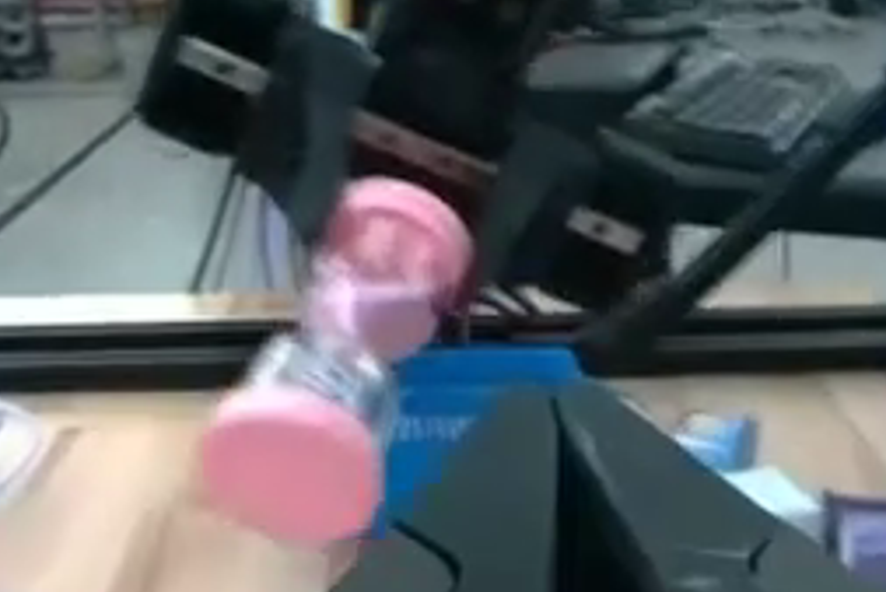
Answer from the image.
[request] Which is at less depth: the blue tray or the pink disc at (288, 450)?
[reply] pink disc
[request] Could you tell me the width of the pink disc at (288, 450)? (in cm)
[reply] 4.2
